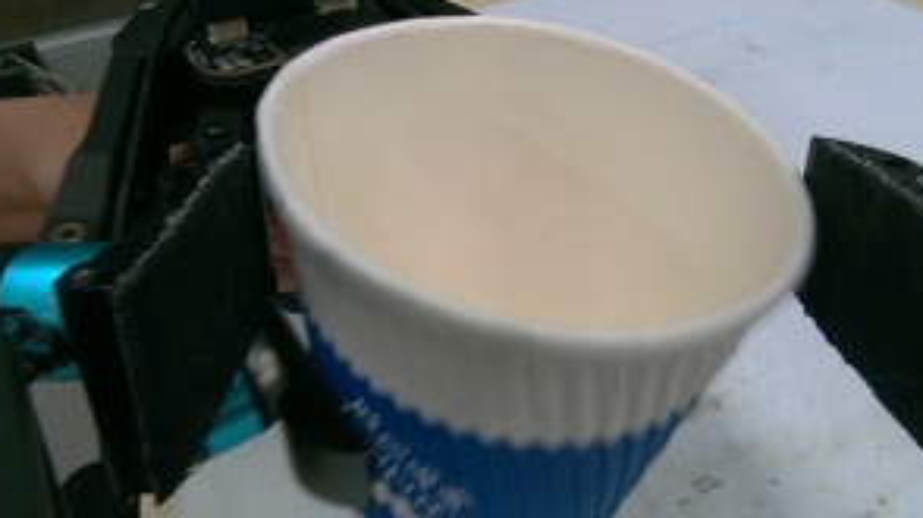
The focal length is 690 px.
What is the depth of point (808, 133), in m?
0.364
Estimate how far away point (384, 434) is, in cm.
9.7
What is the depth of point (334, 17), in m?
0.165
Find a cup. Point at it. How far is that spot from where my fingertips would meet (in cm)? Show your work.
Where the fingertips would meet: at (530, 255), depth ≈ 11.2 cm
Cup: at (538, 205), depth ≈ 14.2 cm
Forward = object depth - fingertip depth = 14.2 - 11.2 = 3.0 cm
Right of the fingertips ≈ 0.4 cm
Down from the fingertips ≈ -0.9 cm
Distance = √(forward² + right² + down²) = √(3.0² + 0.4² + (-0.9)²) = 3.2 cm
